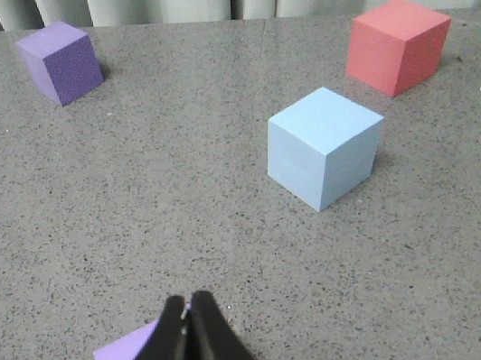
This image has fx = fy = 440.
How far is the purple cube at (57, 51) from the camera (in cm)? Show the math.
Actual span ≈ 8.4 cm
Edges: (45, 27), (80, 96)
Span in the image = √((80 - 45)² + (96 - 27)²) = 77 px
Depth = focal length × actual span / span in the image = 440 × 8.4 / 77 = 48.0 cm
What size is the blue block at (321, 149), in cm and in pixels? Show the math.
Actual span ≈ 9.5 cm
Edges: (268, 123), (369, 173)
Span in the image = √((369 - 268)² + (173 - 123)²) = 113 px
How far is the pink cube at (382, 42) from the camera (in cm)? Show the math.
Actual span ≈ 8.8 cm
Edges: (352, 33), (438, 61)
Span in the image = √((438 - 352)² + (61 - 33)²) = 90 px
Depth = focal length × actual span / span in the image = 440 × 8.8 / 90 = 43.0 cm
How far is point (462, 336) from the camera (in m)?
0.277
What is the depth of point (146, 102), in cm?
49.0
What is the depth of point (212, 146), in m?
0.426
